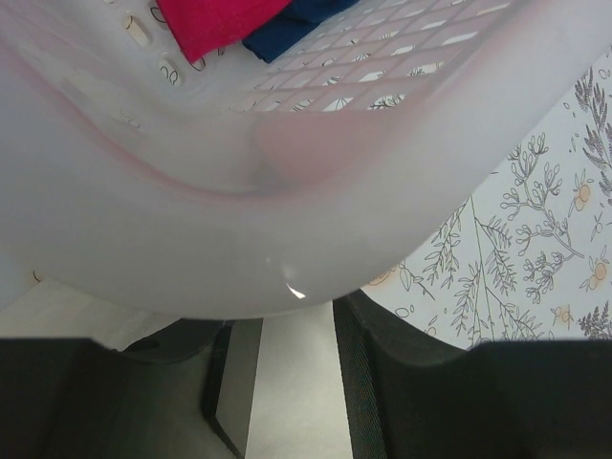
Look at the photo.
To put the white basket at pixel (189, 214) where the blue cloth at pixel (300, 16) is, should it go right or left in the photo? right
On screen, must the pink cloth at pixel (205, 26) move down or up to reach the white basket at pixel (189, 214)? down
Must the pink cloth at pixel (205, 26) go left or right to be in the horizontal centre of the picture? right
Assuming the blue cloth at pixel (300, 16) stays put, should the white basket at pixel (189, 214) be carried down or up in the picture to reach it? up
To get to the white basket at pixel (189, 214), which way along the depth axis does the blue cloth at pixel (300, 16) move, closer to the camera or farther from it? closer
